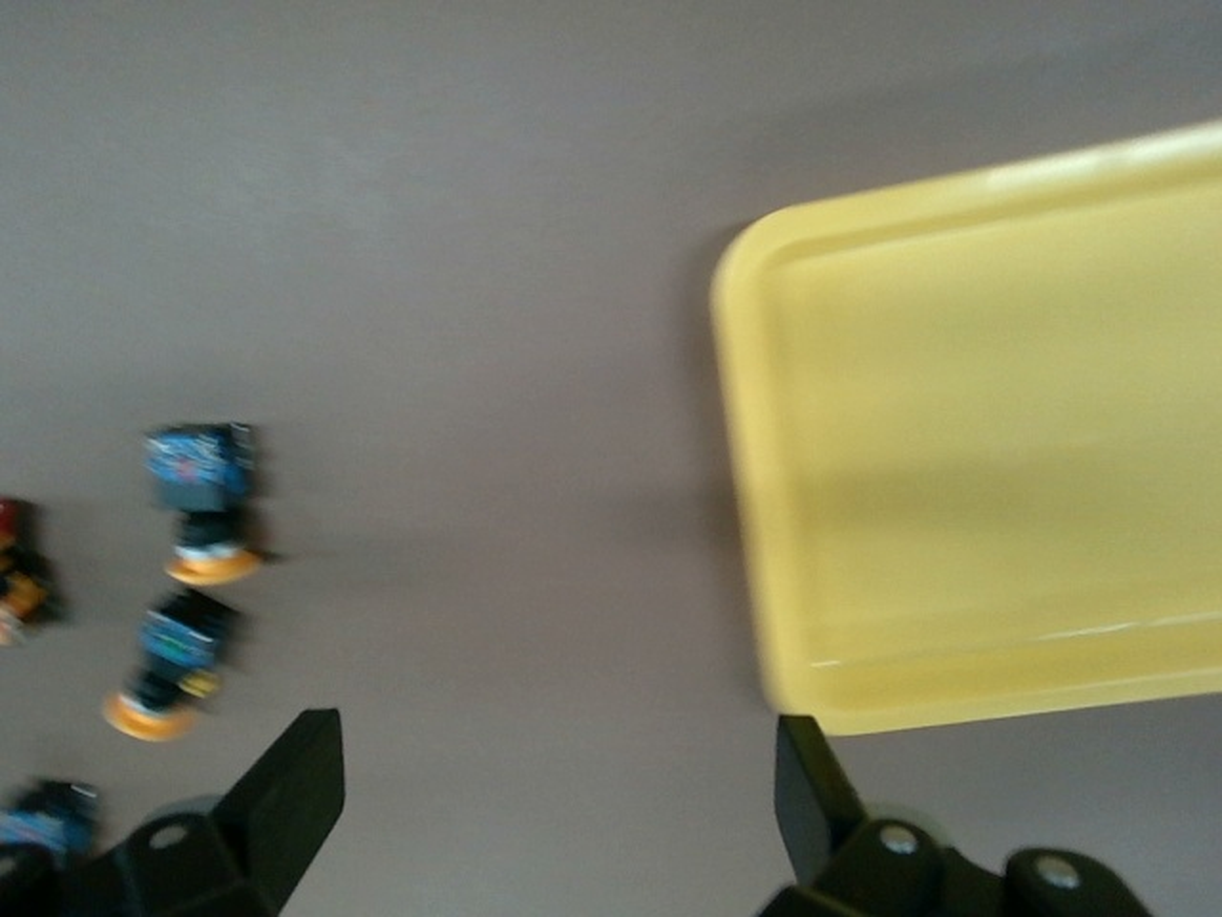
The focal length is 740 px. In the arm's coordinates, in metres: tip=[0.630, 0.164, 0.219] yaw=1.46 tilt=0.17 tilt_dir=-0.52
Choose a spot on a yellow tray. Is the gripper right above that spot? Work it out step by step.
Yellow tray: pixel (974, 362)
Going straight down, the gripper lands at: (618, 465)
Error right in the picture ≈ 0.168 m
Error up in the picture ≈ 0.054 m
Picture right, in the arm's axes = (cos(yaw), sin(yaw)) = (cos(1.46), sin(1.46)) = (0.111, 0.994)
Picture up, in the arm's axes = (-sin(yaw), cos(yaw)) = (-0.994, 0.111)
Move = error right × picture right + error up × picture up = 0.168 × (0.111, 0.994) + 0.054 × (-0.994, 0.111) = (-0.035, 0.173) m
Target = tip + move = (0.630, 0.164) + (-0.035, 0.173) = (0.595, 0.337) m
Distance to move = √((-0.035)² + 0.173²) = 0.177 m
Lined up (within 0.02 m)? 0.177 ≥ 0.02, so no
